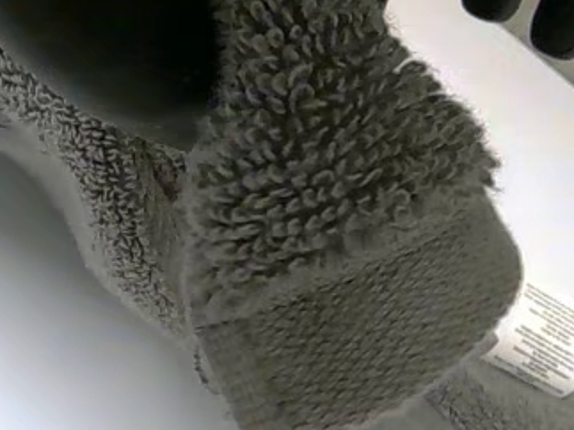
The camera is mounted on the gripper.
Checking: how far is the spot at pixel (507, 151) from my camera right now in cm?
57.5
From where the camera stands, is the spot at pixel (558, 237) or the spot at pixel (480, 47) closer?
spot at pixel (558, 237)
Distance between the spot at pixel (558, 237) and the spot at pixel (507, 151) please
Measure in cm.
9.2
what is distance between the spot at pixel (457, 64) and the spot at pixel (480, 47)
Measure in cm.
5.7
